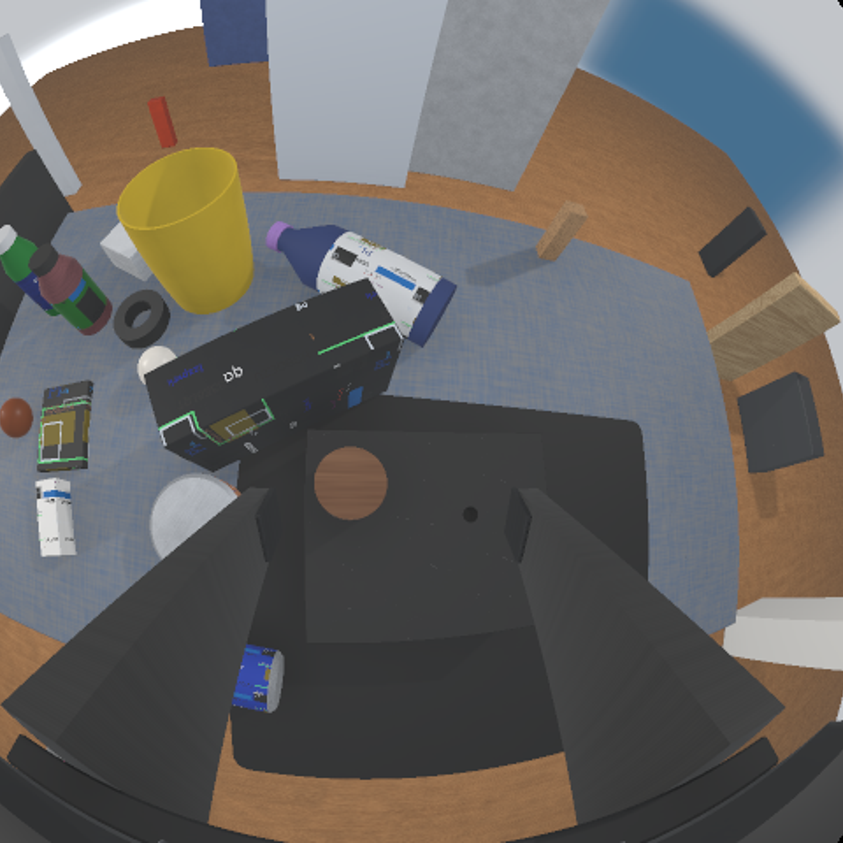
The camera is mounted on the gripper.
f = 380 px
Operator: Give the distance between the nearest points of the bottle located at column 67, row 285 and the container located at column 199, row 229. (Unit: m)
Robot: 0.07
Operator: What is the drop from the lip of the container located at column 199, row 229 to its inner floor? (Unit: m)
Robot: 0.13
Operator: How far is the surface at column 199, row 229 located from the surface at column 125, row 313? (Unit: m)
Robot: 0.15
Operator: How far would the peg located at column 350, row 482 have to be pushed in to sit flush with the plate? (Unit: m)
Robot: 0.03
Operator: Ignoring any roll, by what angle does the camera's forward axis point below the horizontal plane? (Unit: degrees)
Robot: 70
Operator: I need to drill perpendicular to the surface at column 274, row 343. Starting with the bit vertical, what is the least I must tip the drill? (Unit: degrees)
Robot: 0
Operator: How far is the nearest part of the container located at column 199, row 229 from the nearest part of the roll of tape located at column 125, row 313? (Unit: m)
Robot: 0.01
